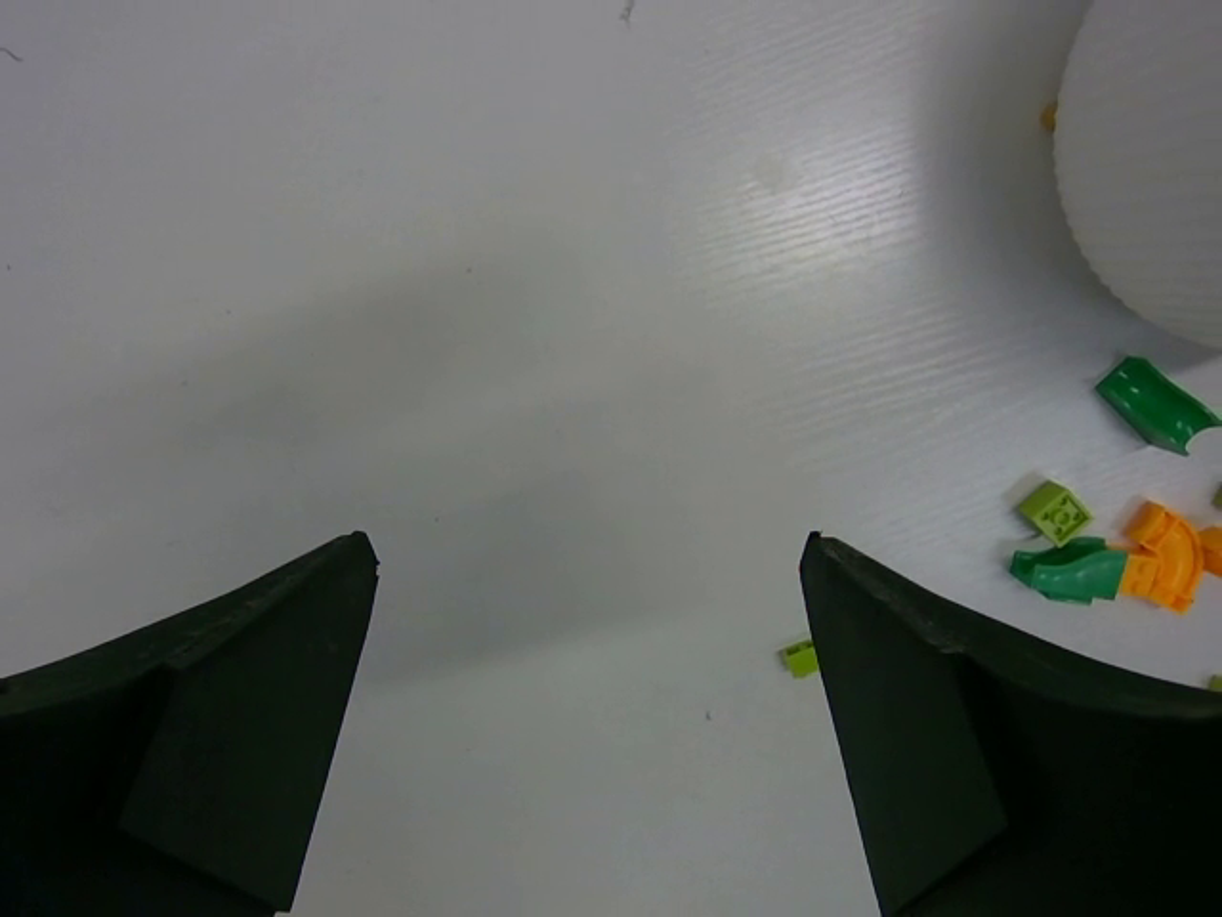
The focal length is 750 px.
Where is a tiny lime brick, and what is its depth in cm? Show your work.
Location: (1054, 511)
Endpoints: (1034, 491), (1077, 534)
Size in pixels = sqrt((1077 - 1034)^2 + (534 - 491)^2) = 61 px
Physical size: about 2.1 cm
Distance from the camera = focal length * physical size / size in pixels = 750 * 2.1 / 61 = 25.8 cm
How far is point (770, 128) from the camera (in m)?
0.248
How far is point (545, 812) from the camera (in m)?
0.314
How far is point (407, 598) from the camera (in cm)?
29.2
